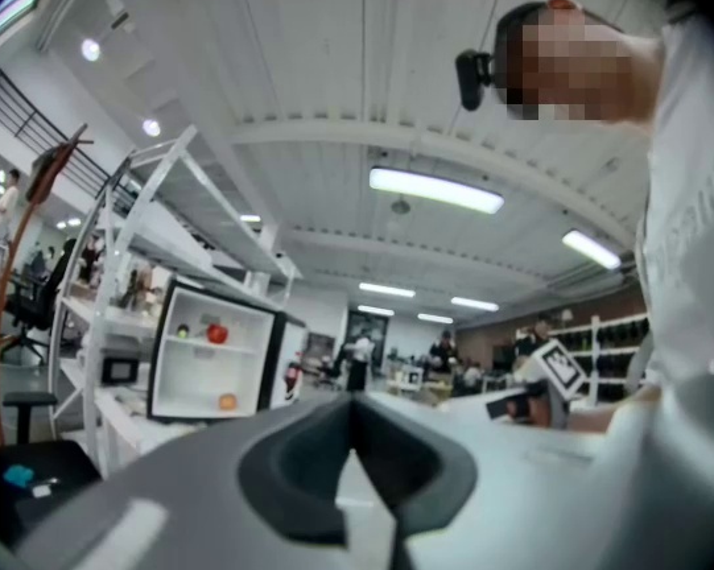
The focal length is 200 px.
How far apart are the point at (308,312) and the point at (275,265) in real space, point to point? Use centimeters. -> 355 centimeters.
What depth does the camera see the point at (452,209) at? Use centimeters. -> 225 centimeters.
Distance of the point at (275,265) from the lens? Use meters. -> 2.10 meters.
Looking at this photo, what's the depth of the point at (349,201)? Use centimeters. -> 248 centimeters.
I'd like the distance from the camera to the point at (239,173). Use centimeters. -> 178 centimeters.
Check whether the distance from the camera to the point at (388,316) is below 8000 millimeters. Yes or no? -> Yes.
